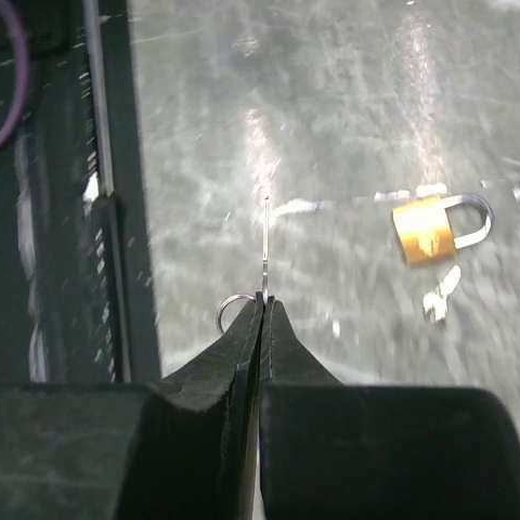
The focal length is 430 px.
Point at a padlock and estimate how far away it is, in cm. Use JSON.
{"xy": [421, 224], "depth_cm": 26.6}
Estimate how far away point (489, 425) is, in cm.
3.2
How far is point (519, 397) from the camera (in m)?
0.262
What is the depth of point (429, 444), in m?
0.031
